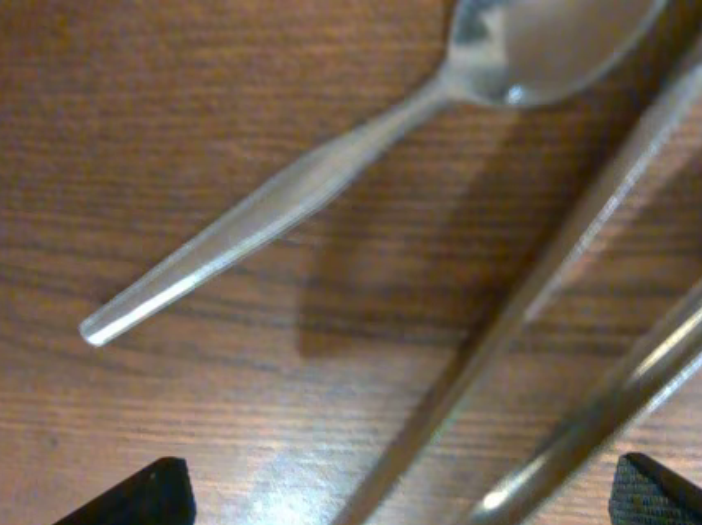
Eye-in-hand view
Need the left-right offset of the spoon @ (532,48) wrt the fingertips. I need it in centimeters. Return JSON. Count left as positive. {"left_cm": -2.3}
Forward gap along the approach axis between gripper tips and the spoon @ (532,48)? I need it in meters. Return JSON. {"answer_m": 0.034}
